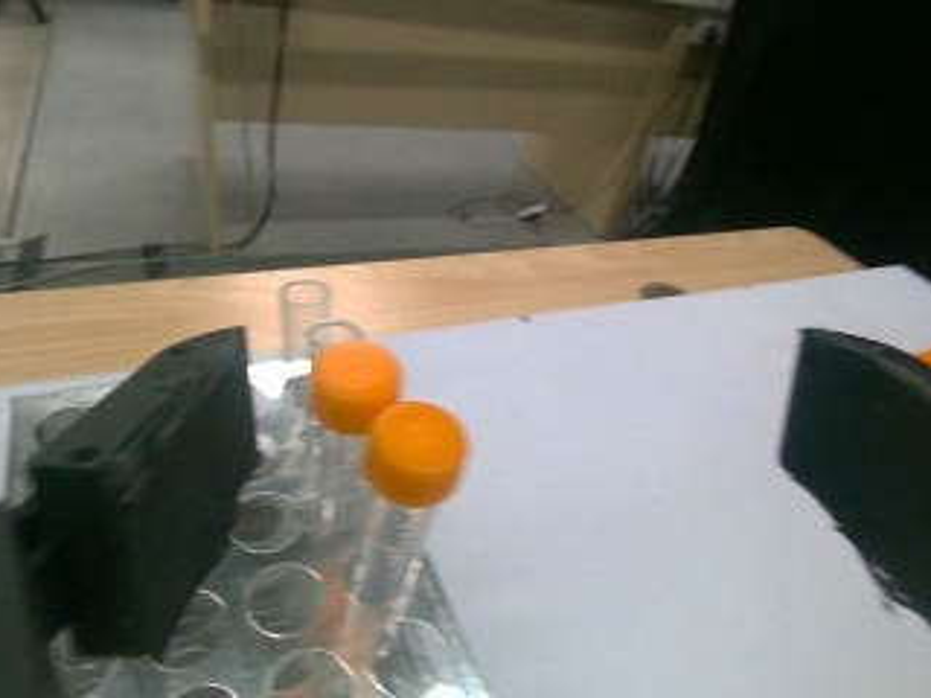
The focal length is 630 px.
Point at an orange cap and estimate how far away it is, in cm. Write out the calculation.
Position in the image: (417, 437)
Edges: (406, 503), (426, 406)
Size in pixels = √((426 - 406)² + (503 - 406)²) = 99 px
Real size ≈ 1.8 cm
Depth = focal length × real size / size in pixels = 630 × 1.8 / 99 = 11.5 cm
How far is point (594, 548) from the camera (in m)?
0.27
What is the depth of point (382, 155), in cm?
219.0
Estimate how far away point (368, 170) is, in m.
2.08
